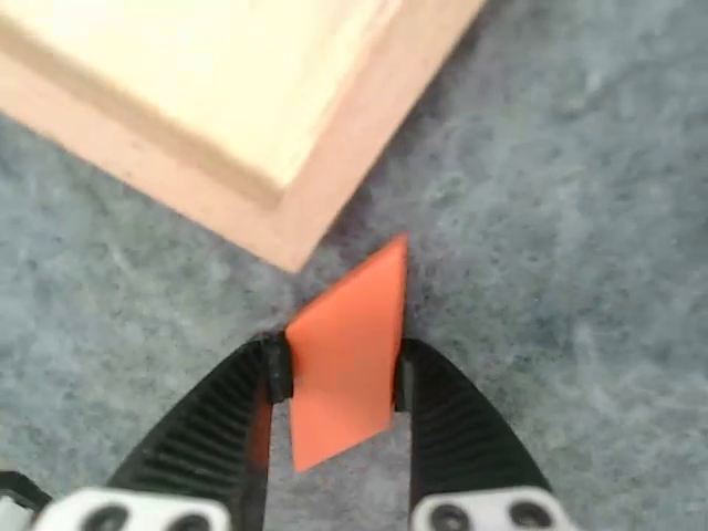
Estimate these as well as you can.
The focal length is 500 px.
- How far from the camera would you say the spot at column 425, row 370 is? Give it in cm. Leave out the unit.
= 10.7
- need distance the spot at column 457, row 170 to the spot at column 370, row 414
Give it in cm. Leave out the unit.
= 6.0
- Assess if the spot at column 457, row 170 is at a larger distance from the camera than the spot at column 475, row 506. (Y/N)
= Y.
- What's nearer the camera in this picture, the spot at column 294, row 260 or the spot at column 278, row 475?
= spot at column 294, row 260
